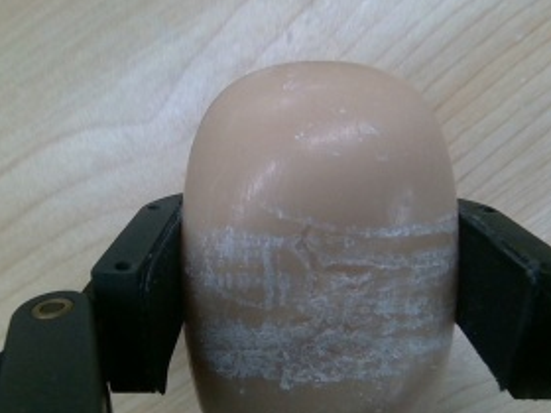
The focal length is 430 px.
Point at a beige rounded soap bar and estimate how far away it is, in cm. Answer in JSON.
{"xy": [319, 227], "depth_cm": 6.8}
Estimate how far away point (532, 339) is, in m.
0.068
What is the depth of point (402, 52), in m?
0.122
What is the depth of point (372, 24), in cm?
12.1
